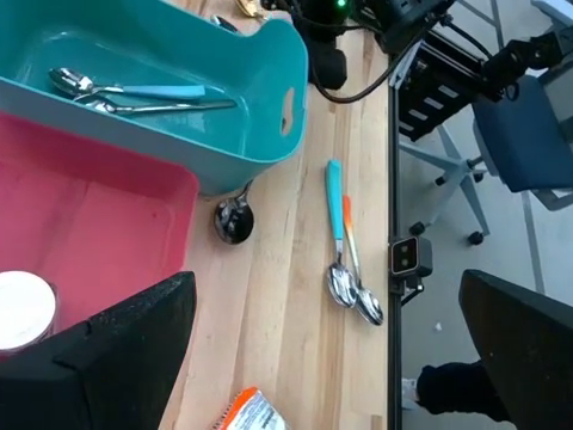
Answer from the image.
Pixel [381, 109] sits 61.2cm from the camera.
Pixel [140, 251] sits 37.2cm from the camera.
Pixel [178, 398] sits 34.2cm from the camera.
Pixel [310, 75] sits 43.2cm from the camera.
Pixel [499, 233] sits 198.1cm from the camera.
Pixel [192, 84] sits 46.6cm from the camera.
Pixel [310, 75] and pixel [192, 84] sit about 14.4cm from each other.
